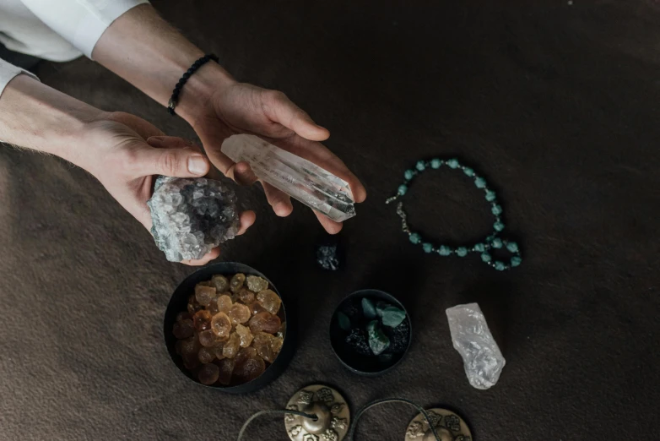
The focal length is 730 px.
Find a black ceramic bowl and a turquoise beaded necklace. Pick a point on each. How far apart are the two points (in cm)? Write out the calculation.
Black ceramic bowl: at (183, 302), depth ≈ 72.2 cm
Turquoise beaded necklace: at (467, 248), depth ≈ 77.1 cm
Offset in the image plane ≈ 29.4 cm
Depth offset = 77.1 - 72.2 = 4.9 cm
Total distance = √(offset in the image plane² + depth offset²) = √(29.4² + 4.9²) = 29.8 cm
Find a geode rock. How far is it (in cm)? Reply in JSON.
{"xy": [192, 216], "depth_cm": 59.4}
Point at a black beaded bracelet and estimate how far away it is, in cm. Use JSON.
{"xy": [186, 78], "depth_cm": 70.5}
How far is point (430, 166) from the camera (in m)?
0.804
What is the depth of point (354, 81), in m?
0.856
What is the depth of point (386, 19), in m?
0.887
